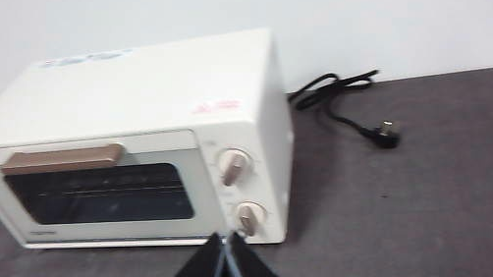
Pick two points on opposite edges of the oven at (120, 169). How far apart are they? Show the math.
Actual size ≈ 26.3 cm
Edges: (119, 51), (122, 245)
Size in the image = √((122 - 119)² + (245 - 51)²) = 194 px
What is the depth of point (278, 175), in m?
0.510
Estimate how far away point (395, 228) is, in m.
0.534
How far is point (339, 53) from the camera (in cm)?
75.6
